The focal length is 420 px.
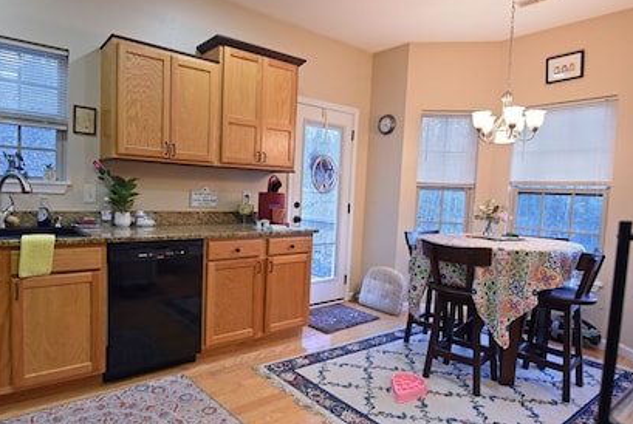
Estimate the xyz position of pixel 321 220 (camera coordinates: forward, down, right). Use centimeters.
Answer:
(443, 9, 2)

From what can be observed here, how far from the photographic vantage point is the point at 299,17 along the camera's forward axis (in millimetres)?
3825

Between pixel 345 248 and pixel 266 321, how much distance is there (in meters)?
1.68

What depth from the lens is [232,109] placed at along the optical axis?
3.15 meters

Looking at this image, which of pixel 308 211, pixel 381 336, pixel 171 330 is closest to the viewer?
pixel 171 330

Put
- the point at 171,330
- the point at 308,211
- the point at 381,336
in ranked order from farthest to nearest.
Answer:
the point at 308,211 → the point at 381,336 → the point at 171,330

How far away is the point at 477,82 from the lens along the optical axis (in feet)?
14.4

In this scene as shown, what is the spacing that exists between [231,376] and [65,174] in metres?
1.77

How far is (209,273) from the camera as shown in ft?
9.00

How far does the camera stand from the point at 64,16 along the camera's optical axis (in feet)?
8.64

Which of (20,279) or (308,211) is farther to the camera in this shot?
(308,211)

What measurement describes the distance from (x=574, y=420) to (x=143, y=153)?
301 cm

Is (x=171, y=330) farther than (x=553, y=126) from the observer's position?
No

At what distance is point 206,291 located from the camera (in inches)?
108

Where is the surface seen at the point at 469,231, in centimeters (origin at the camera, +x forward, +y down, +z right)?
(444, 20, 152)

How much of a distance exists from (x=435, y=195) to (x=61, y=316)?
11.9ft

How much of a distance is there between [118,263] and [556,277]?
261cm

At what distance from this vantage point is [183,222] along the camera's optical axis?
3264mm

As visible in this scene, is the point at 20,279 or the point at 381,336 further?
the point at 381,336

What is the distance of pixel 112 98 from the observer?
2621 mm

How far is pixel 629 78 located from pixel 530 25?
90 centimetres

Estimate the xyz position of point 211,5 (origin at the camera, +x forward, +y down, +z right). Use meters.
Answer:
(3.37, -1.68, -0.87)

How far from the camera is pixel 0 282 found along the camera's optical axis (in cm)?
193
